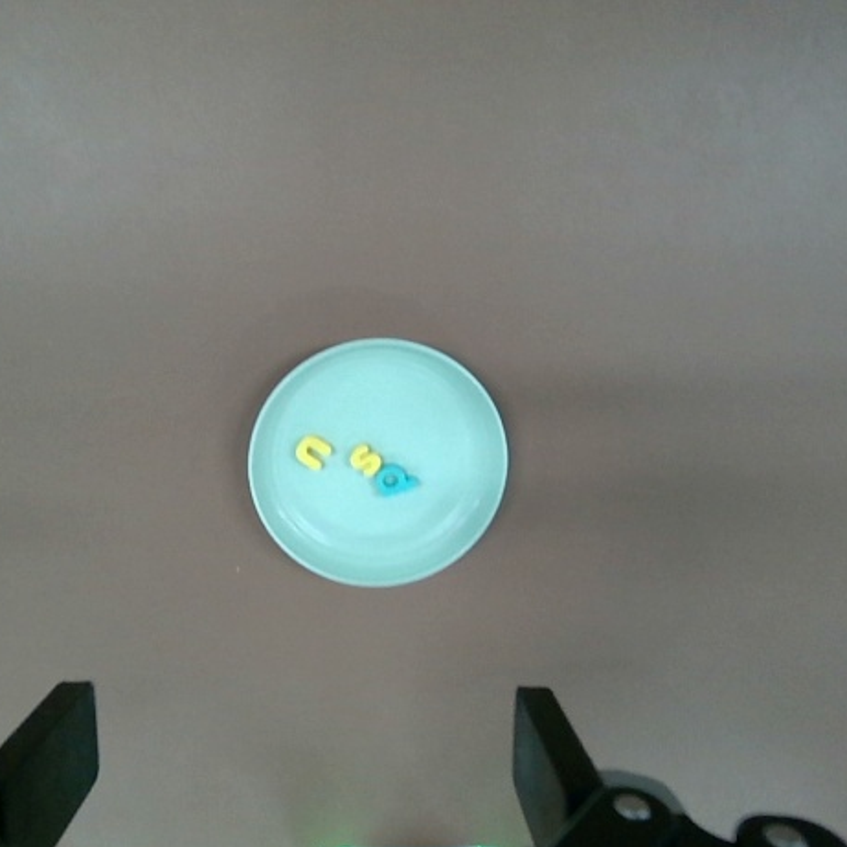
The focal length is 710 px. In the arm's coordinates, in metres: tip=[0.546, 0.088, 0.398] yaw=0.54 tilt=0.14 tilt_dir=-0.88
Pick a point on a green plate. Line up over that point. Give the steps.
Green plate: at (375, 533)
Where the gripper would land: (328, 390)
Error right in the picture ≈ 0.036 m
Error up in the picture ≈ -0.121 m
Picture right, in the arm's axes = (cos(yaw), sin(yaw)) = (cos(0.54), sin(0.54)) = (0.858, 0.514)
Picture up, in the arm's axes = (-sin(yaw), cos(yaw)) = (-0.514, 0.858)
Move = error right * picture right + error up * picture up = 0.036 * (0.858, 0.514) + (-0.121) * (-0.514, 0.858) = (0.093, -0.085) m
Goal = tip + move = (0.546, 0.088) + (0.093, -0.085) = (0.639, 0.003) m
Distance to move = sqrt(0.093^2 + (-0.085)^2) = 0.126 m
Lined up before the move (within 0.02 m)? 0.126 >= 0.02, so no
